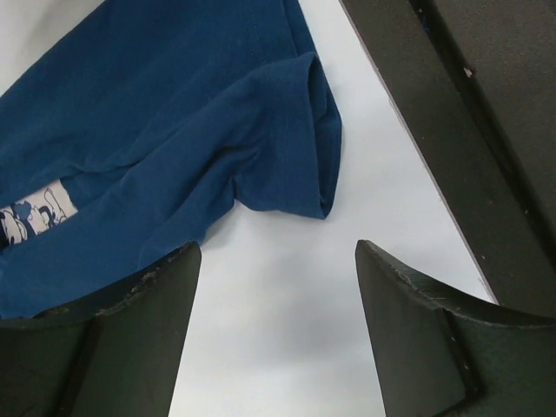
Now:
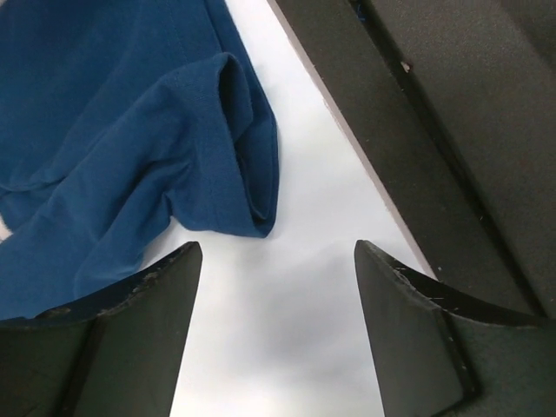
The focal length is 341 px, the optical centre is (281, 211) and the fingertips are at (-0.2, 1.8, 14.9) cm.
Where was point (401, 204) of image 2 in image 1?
[451, 196]
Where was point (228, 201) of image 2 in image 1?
[300, 183]
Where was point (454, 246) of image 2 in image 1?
[499, 237]
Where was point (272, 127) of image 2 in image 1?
[338, 121]
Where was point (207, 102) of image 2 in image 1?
[295, 94]
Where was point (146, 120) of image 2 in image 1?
[231, 109]
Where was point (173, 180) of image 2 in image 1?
[240, 165]
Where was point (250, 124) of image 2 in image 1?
[321, 117]
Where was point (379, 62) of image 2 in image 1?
[439, 67]
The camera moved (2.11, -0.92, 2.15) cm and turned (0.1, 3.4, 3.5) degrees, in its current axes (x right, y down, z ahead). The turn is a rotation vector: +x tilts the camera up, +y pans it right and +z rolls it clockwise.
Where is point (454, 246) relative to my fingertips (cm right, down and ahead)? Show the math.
Match in image 1: (499, 237)
Lens distortion: small
Without the rotation = (499, 237) rotated by (-0.1, -3.4, -3.5) degrees = (473, 224)
Shift in y = 224 − 246 = -22 px
Pixels from centre = 224 − 211 = 13 px
Depth = (focal length × move down − pixels from centre × move ahead) ÷ shift = (341 × (-0.92) − 13 × 2.15) ÷ (-22) = (-313.72 − 27.95) ÷ (-22) = -341.67 ÷ (-22) = 15.5 cm
Right of the camera = (x − centre x) × depth ÷ focal length = (454 − 281) × 15.5 ÷ 341 = 7.9 cm
Down from the camera = (y − centre y) × depth ÷ focal length = (246 − 211) × 15.5 ÷ 341 = 1.6 cm
Offset = (right, down, depth) − fingertips = (7.9, 1.6, 15.5) − (-0.2, 1.8, 14.9) = (8.1, -0.2, 0.6) cm
Between the fingers? no
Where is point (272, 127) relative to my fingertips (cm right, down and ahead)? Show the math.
Match in image 1: (338, 121)
Lens distortion: small
Without the rotation = (338, 121) rotated by (-0.1, -3.4, -3.5) degrees = (312, 120)
Shift in x = 312 − 272 = 40 px
Pixels from centre = 312 − 281 = 31 px
Depth = (focal length × move right − pixels from centre × move ahead) ÷ shift = (341 × 2.11 − 31 × 2.15) ÷ 40 = (719.51 − 66.65) ÷ 40 = 652.86 ÷ 40 = 16.3 cm
Right of the camera = (x − centre x) × depth ÷ focal length = (272 − 281) × 16.3 ÷ 341 = -0.4 cm
Down from the camera = (y − centre y) × depth ÷ focal length = (127 − 211) × 16.3 ÷ 341 = -4.0 cm
Offset = (right, down, depth) − fingertips = (-0.4, -4.0, 16.3) − (-0.2, 1.8, 14.9) = (-0.2, -5.8, 1.4) cm
Between the fingers? no
